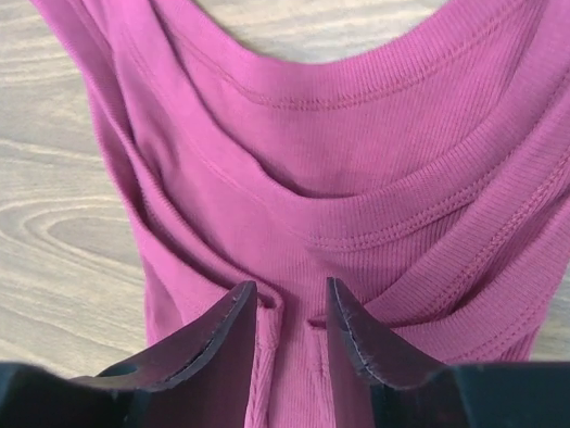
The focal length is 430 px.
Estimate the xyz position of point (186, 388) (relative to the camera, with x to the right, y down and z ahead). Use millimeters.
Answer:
(-15, 26, 64)

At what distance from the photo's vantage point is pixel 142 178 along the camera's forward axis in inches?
8.26

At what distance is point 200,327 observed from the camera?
0.099 m

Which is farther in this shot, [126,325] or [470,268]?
[126,325]

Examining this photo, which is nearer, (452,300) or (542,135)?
(542,135)

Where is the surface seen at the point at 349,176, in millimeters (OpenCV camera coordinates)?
(26, -15, 172)

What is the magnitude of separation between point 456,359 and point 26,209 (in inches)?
10.47

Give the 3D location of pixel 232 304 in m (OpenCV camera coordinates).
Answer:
(-0.014, 0.025, 0.116)

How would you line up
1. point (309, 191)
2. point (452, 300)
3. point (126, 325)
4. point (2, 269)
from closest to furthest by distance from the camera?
point (452, 300) → point (309, 191) → point (126, 325) → point (2, 269)

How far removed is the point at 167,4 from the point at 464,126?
0.141 metres

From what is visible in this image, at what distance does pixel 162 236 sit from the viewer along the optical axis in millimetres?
214

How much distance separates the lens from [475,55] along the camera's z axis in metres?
0.146

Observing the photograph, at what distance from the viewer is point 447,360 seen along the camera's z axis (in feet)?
0.490

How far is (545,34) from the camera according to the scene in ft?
0.412

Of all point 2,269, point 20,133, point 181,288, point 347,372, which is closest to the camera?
point 347,372

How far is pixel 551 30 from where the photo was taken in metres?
0.125

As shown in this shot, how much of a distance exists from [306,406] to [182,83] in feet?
0.520

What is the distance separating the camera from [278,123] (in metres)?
0.179

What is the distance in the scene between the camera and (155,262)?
211 millimetres

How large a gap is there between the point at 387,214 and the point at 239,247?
73 mm

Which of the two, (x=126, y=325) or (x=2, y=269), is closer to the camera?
(x=126, y=325)

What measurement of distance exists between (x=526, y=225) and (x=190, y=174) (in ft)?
0.472

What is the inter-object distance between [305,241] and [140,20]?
12.8cm
